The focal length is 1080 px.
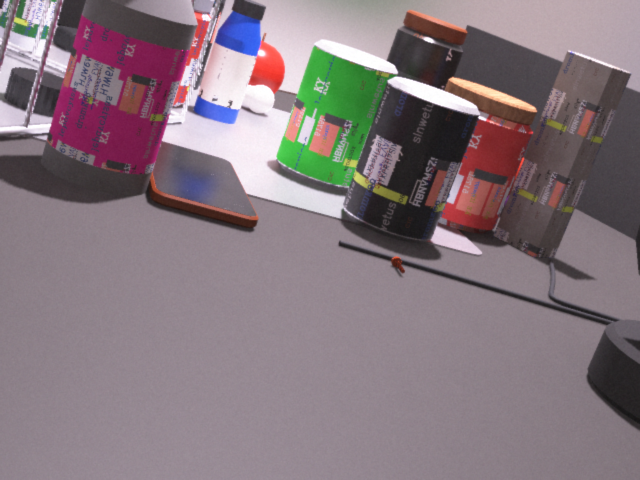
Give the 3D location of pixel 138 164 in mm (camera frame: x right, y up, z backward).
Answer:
(-114, 48, -682)

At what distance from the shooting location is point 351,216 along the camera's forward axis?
822 millimetres

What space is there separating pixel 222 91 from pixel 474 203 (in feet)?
0.864

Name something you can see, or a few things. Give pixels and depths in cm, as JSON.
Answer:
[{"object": "can", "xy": [333, 114], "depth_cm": 88.2}, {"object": "bulb", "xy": [258, 98], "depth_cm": 111.5}]

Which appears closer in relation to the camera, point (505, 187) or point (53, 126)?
point (53, 126)

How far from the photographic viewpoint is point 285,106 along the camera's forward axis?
1.250 meters

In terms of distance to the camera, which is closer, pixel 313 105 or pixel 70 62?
pixel 70 62

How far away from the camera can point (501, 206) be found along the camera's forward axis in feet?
3.069

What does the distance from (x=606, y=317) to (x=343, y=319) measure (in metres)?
0.284

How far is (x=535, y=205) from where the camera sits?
925 mm

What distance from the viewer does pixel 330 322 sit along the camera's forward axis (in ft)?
1.933

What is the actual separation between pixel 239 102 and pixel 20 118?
28.7cm

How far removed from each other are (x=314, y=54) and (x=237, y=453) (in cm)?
53.6

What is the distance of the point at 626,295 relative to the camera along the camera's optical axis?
0.909 metres

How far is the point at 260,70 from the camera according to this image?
116.1 cm

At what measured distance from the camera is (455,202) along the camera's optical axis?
2.989 feet

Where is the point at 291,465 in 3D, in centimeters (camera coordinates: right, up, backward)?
(-1.1, -8.7, -41.6)

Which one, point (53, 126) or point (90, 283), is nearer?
point (90, 283)
